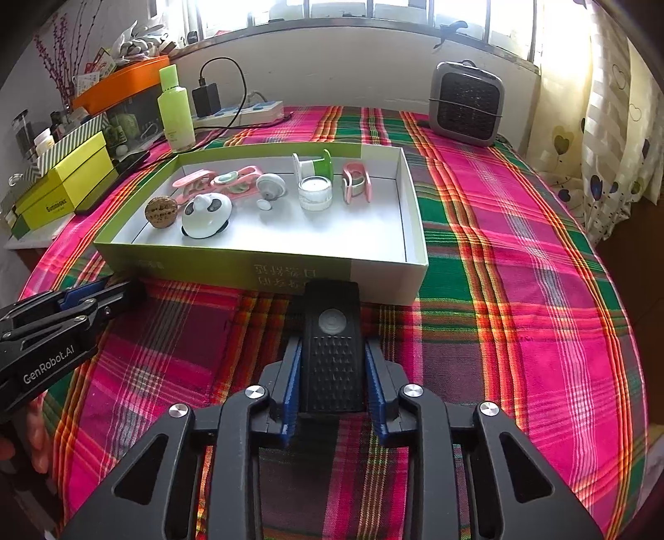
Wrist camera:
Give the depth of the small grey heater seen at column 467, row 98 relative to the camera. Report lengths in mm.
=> 270
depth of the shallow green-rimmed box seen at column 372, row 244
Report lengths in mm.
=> 175
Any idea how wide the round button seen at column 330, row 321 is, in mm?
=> 13
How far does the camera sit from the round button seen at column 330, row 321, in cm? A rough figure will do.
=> 12
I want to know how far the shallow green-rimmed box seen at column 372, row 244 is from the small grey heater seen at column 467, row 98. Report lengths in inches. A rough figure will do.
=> 13
